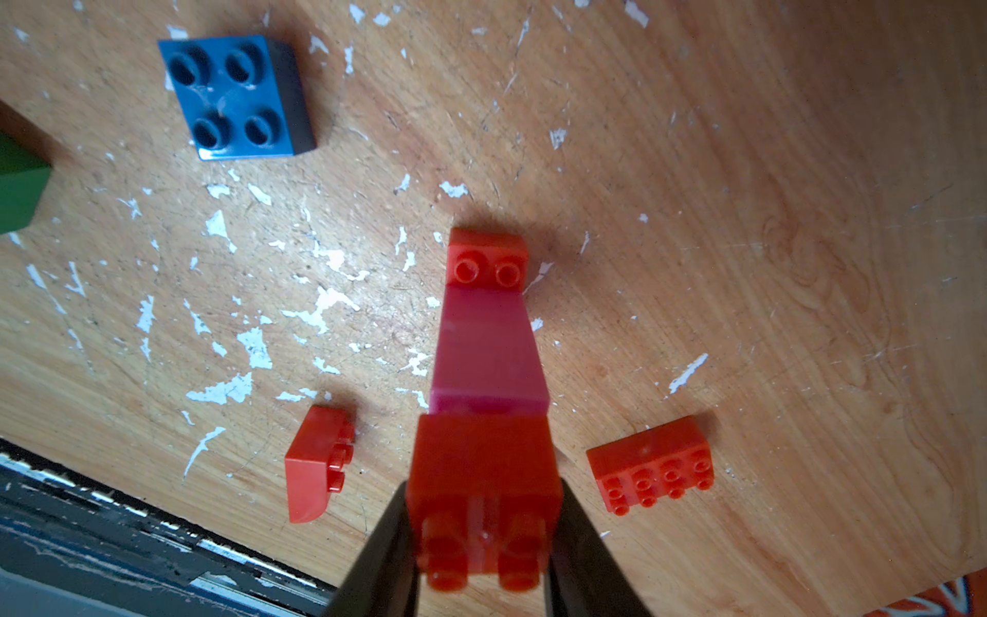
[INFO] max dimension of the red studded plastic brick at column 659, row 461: 6.3 centimetres
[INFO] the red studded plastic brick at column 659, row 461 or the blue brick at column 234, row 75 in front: the blue brick
